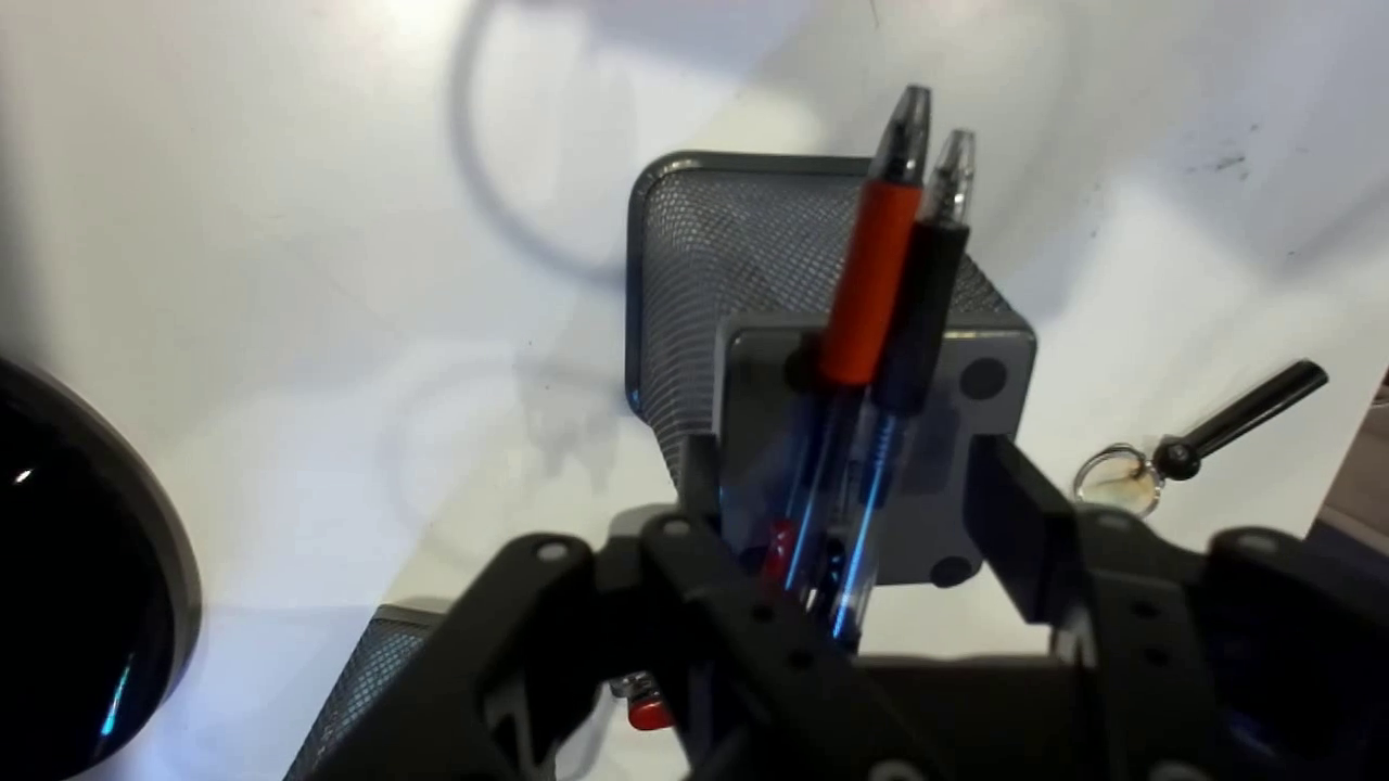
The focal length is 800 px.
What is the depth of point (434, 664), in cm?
9.3
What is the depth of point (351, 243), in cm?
24.5
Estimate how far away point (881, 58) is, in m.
0.241
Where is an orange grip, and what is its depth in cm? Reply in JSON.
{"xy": [865, 294], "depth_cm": 14.5}
